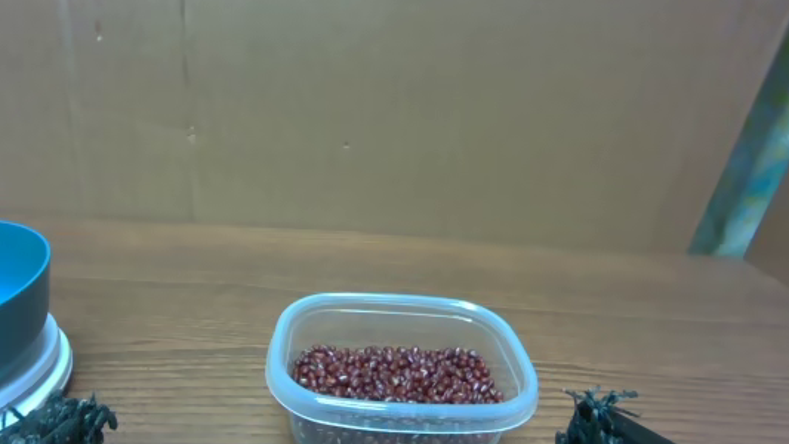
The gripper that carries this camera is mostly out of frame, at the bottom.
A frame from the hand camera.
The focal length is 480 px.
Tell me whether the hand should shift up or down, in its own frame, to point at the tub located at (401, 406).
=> In the tool frame, pointing straight at the tub located at (401, 406) requires the gripper to move down.
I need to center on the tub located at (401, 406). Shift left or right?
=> Right, that's it.
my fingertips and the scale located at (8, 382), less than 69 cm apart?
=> yes
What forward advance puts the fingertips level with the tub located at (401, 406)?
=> 12.3 cm in the pointing direction.
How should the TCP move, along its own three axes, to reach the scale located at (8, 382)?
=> It's 20.3 cm left, 12.6 cm down and 15.9 cm forward in the gripper's frame.
